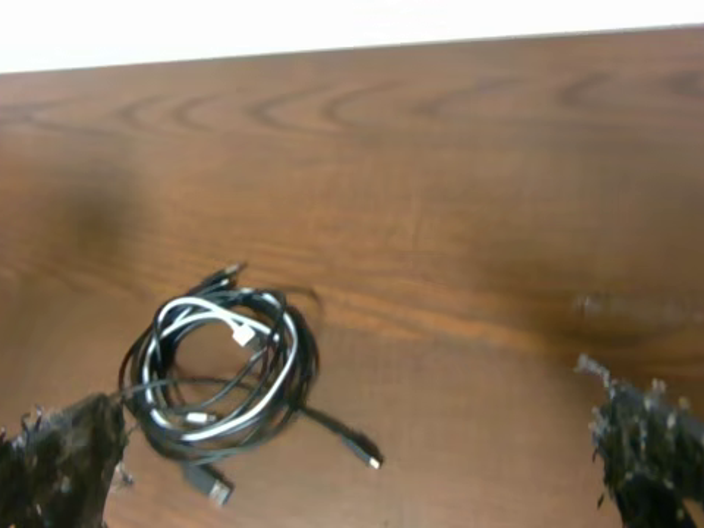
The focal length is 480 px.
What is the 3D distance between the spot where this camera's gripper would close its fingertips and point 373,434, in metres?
0.260

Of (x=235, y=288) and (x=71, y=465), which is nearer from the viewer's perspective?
(x=71, y=465)

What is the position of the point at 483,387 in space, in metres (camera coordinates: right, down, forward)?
(0.092, 0.087, 0.336)

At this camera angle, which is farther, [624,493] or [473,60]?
[473,60]

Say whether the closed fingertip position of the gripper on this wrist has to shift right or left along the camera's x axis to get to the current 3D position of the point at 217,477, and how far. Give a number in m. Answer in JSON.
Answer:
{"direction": "left", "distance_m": 0.099}

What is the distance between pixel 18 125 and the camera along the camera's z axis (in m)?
0.673

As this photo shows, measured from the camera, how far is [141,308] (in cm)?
44.9

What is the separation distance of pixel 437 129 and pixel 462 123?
2.4 centimetres

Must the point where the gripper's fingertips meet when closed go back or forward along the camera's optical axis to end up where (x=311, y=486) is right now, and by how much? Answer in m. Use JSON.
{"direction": "forward", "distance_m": 0.238}

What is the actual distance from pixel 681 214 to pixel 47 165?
692mm

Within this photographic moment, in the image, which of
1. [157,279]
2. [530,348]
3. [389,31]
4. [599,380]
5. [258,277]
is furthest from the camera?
[389,31]

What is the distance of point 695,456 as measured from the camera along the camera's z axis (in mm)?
68

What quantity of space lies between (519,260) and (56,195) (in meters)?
0.531

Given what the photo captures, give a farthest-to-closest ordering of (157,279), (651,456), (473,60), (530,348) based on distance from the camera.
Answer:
(473,60)
(157,279)
(530,348)
(651,456)

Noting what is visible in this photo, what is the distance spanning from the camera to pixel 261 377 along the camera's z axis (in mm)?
366

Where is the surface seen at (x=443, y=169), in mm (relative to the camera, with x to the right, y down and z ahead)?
(85, -87, 440)

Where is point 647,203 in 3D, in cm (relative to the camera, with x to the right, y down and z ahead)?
(23.2, -4.8, 37.2)

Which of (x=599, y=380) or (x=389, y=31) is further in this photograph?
(x=389, y=31)

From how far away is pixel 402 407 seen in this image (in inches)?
13.52

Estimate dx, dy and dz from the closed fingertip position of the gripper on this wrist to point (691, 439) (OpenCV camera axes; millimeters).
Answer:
(51, -9, -25)

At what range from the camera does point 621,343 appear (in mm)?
327

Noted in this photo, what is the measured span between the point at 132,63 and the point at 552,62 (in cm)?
55.8

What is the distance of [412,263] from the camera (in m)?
0.399

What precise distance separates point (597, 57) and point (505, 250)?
23.2 centimetres

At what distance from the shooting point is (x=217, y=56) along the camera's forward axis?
2.054 ft

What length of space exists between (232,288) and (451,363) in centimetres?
20.6

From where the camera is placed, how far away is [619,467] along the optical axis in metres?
0.088
